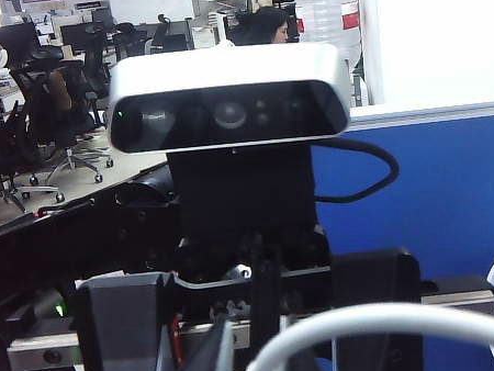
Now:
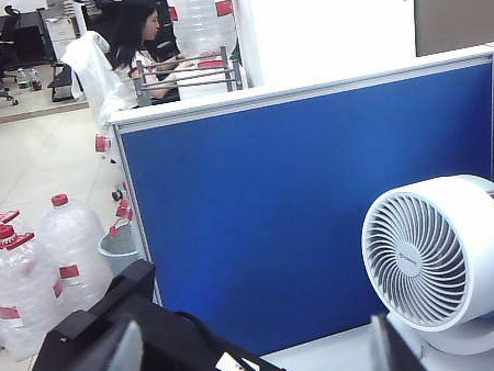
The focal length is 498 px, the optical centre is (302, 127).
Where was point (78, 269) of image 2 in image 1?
hidden
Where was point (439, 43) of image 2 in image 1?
out of view
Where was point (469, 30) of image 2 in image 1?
out of view
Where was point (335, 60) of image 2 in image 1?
[466, 82]
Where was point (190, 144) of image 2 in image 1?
hidden
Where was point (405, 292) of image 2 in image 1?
out of view
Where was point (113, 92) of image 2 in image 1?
hidden
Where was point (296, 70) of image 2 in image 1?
[422, 90]
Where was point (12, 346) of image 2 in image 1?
hidden
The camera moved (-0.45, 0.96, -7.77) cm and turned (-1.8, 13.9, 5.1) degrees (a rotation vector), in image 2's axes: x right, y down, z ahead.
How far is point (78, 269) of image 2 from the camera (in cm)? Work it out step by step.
Match in image 1: hidden, so can't triangulate
Estimated depth ≈ 185.6 cm
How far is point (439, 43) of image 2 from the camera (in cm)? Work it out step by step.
Match in image 1: out of view, so can't triangulate
Estimated depth ≈ 200.0 cm
